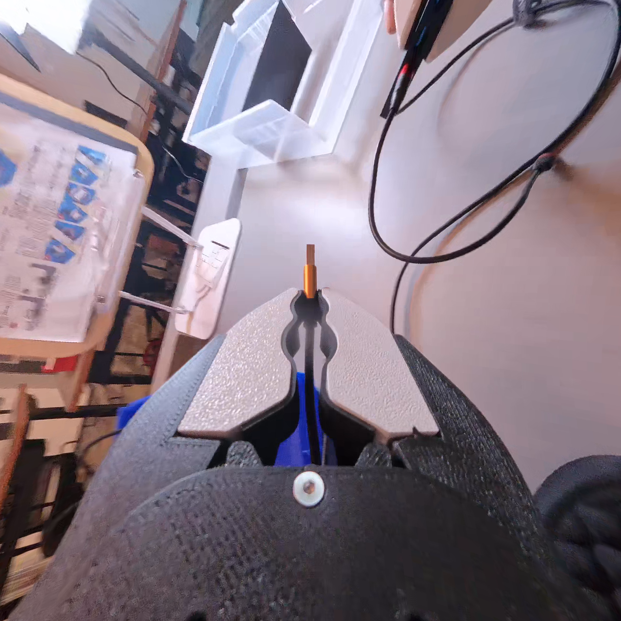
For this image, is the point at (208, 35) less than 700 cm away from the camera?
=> yep
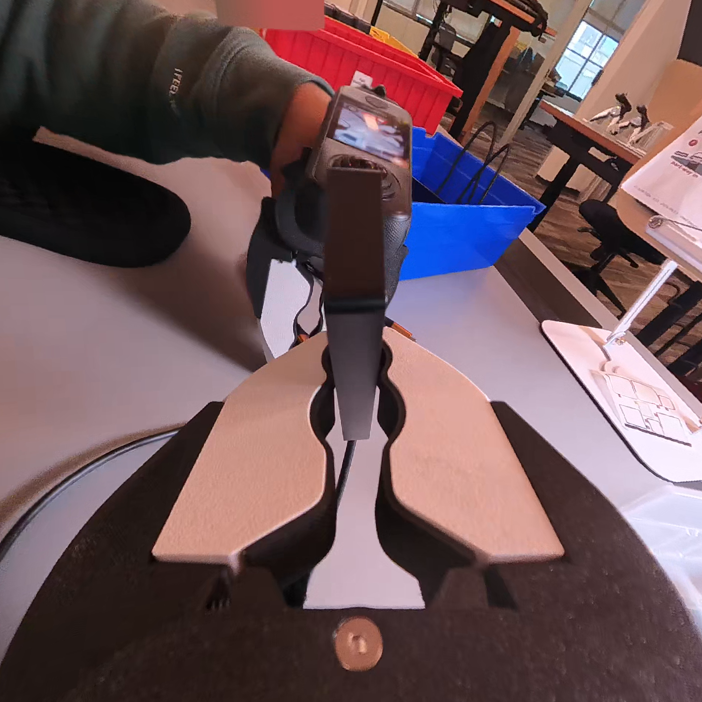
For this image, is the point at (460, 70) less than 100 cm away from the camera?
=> nope
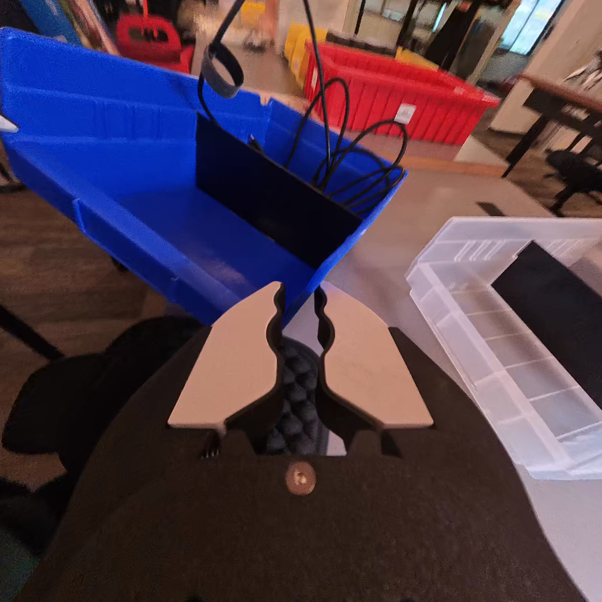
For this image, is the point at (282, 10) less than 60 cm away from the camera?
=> nope
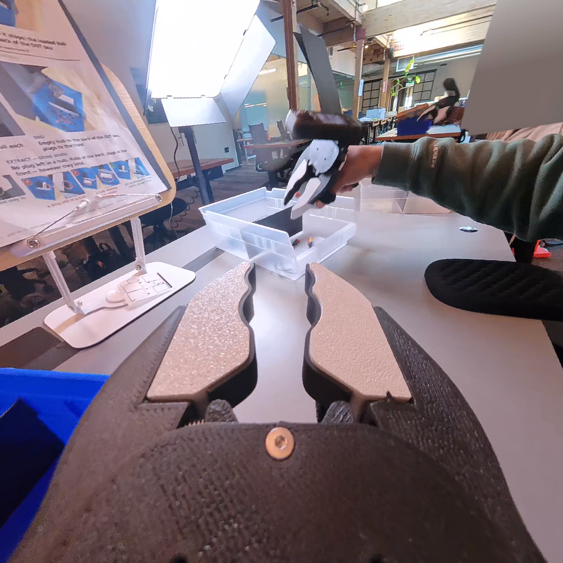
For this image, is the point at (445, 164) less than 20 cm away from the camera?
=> nope
